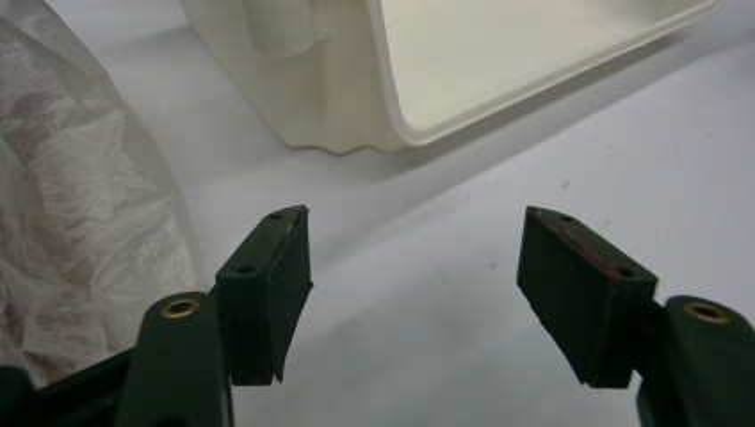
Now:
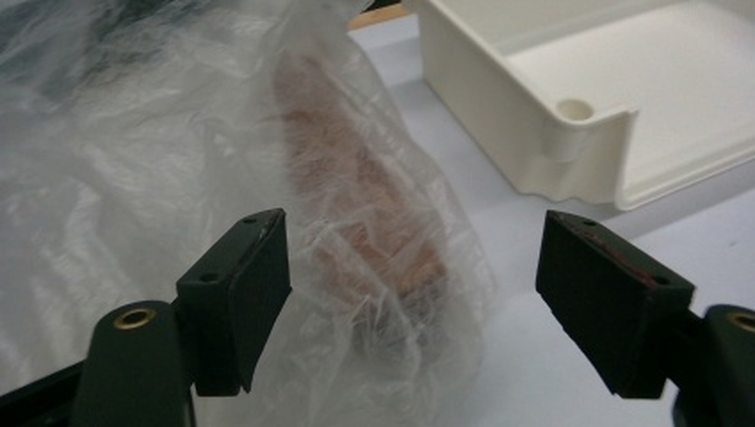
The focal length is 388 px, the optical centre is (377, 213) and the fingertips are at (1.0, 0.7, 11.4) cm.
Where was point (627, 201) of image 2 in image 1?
[415, 130]
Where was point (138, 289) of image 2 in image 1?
out of view
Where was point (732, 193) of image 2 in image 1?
[560, 125]
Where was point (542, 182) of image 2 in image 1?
[305, 122]
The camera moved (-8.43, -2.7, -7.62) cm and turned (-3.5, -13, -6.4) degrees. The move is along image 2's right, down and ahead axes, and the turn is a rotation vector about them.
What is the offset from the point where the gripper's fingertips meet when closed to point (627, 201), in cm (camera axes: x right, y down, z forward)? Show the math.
Match in image 1: (415, 130)
Lens distortion: small
Without the rotation = (415, 130) rotated by (3.5, 13, 6.4) degrees = (520, 110)
Parallax in x = 520 - 627 = -107 px
Pixels from centre = 520 - 377 = 143 px
Depth = (focal length * move right - pixels from centre * move ahead) / parallax = (388 * (-8.43) - 143 * (-7.62)) / (-107) = (-3270.84 - (-1089.66)) / (-107) = -2181.18 / (-107) = 20.4 cm
Right of the camera ≈ 13.3 cm
Down from the camera ≈ -0.6 cm
From the fingertips = (right, down, depth) - fingertips = (13.3, -0.6, 20.4) - (1.0, 0.7, 11.4) = (12.3, -1.3, 9.0) cm
Would the fingertips close on that exact spot? no
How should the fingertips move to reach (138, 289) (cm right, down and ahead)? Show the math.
Match in image 1: out of view, so can't triangulate
Estimated depth ≈ 23.1 cm
Right of the camera ≈ -14.4 cm
Down from the camera ≈ 4.5 cm
From the fingertips = (right, down, depth) - fingertips = (-14.4, 4.5, 23.1) - (1.0, 0.7, 11.4) = (-15.4, 3.8, 11.7) cm
Would the fingertips close on that exact spot? no
